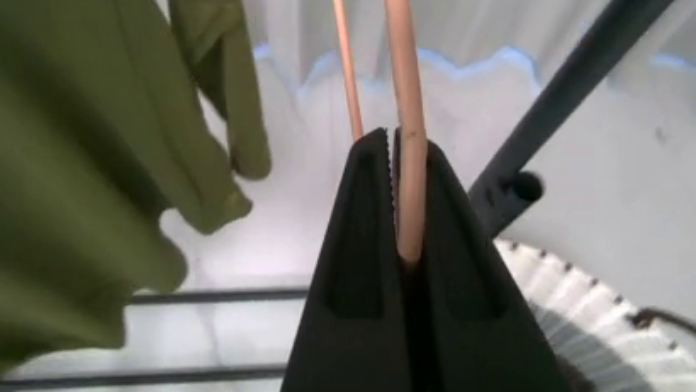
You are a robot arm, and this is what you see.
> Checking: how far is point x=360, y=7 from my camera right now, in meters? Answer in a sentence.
The range from the camera to point x=360, y=7 is 1.027 meters.
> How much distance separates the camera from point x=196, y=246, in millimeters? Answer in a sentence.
The camera is separated from point x=196, y=246 by 1093 millimeters.
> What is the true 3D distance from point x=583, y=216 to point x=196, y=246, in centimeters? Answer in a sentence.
The straight-line distance between point x=583, y=216 and point x=196, y=246 is 81.7 centimeters.
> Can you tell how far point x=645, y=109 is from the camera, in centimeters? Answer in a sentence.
Measured from the camera, point x=645, y=109 is 129.9 centimeters away.
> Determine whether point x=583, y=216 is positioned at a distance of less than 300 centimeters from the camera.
yes
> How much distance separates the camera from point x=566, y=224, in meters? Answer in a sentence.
The z-distance from the camera to point x=566, y=224 is 1.174 meters.
